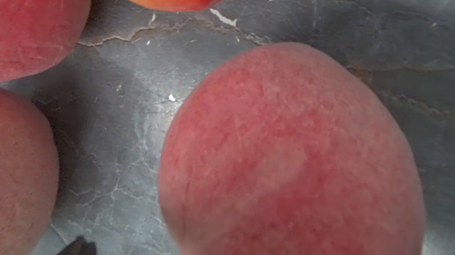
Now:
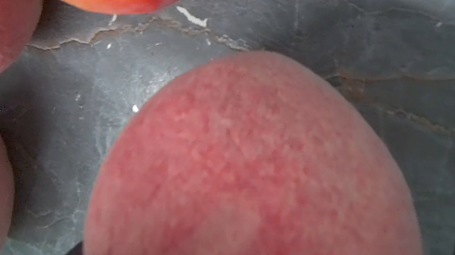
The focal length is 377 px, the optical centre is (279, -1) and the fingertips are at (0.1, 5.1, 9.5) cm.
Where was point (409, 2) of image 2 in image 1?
[410, 6]
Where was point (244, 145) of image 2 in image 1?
[291, 105]
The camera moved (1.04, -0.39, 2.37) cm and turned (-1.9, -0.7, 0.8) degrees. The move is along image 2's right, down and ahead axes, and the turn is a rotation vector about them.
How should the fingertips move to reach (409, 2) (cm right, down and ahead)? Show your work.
In image 1: (410, 6)
Lens distortion: small, but non-square pixels can throw off triangulation
Depth ≈ 11.7 cm
Right of the camera = (x - centre x) × depth / focal length = (409 - 279) × 11.7 / 377 = 4.0 cm
Down from the camera = (y - centre y) × depth / focal length = (2 - (-1)) × 11.7 / 377 = 0.1 cm
Offset = (right, down, depth) - fingertips = (4.0, 0.1, 11.7) - (0.1, 5.1, 9.5) = (3.9, -5.0, 2.2) cm
If I closed now, would that point be between the fingertips? no
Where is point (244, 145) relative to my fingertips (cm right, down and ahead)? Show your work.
In image 1: (291, 105)
Lens distortion: small
Without the rotation = (291, 105) rotated by (1.9, 0.7, -0.8) degrees = (297, 91)
Shift in y = 91 - 145 = -54 px
Pixels from centre = 91 - (-1) = 92 px
Depth = (focal length × move down - pixels from centre × move ahead) / shift = (377 × (-0.39) - 92 × 2.37) / (-54) = (-147.03 - 218.04) / (-54) = -365.07 / (-54) = 6.8 cm
Right of the camera = (x - centre x) × depth / focal length = (244 - 279) × 6.8 / 377 = -0.6 cm
Down from the camera = (y - centre y) × depth / focal length = (145 - (-1)) × 6.8 / 377 = 2.6 cm
Offset = (right, down, depth) - fingertips = (-0.6, 2.6, 6.8) - (0.1, 5.1, 9.5) = (-0.7, -2.5, -2.7) cm
If I closed now, would that point be between the fingertips? no
